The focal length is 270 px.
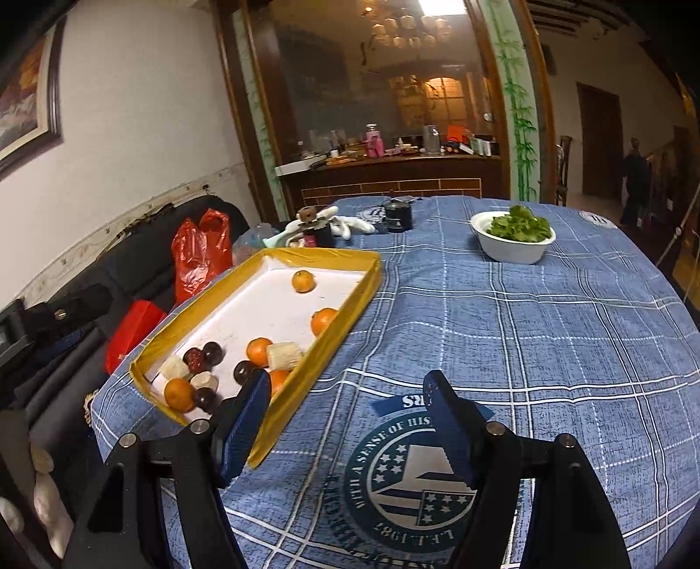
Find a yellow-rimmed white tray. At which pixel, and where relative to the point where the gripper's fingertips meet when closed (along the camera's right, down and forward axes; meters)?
(342, 331), offset (-0.005, -0.006, 0.155)

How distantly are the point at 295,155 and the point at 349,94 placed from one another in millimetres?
504

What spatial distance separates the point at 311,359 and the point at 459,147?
1.253m

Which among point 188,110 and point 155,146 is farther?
point 188,110

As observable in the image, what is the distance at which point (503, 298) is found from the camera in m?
0.299

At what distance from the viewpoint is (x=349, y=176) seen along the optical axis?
4.106 ft

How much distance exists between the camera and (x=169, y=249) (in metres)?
1.083

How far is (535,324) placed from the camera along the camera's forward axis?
0.250 metres

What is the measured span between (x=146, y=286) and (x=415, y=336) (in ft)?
3.871

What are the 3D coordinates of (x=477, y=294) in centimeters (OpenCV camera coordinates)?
(16.7, -1.0, 31.3)

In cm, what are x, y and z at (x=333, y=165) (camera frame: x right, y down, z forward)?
(-6.3, -69.3, 123.7)

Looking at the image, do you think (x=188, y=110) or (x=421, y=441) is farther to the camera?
(x=188, y=110)

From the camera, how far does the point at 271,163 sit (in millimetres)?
1541

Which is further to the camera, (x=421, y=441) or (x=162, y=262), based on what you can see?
(x=162, y=262)

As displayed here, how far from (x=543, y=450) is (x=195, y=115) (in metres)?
2.001

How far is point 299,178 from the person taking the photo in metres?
1.378

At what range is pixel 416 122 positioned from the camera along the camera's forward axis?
113.1 centimetres

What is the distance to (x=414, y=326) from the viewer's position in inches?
10.83
